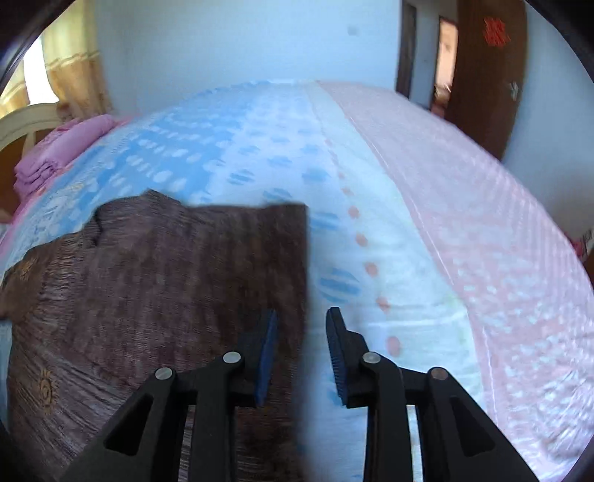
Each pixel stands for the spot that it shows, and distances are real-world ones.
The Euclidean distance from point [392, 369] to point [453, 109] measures 282.5 centimeters.
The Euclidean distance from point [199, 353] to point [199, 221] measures 12.3 centimeters.
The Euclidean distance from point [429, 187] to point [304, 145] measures 18.7 centimeters.
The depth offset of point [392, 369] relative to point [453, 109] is -160.7 centimeters.
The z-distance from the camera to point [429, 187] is 24.6 centimeters.
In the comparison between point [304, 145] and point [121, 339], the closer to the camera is point [121, 339].
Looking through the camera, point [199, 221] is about 19.9 centimeters away.
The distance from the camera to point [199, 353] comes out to 12.6 centimeters.
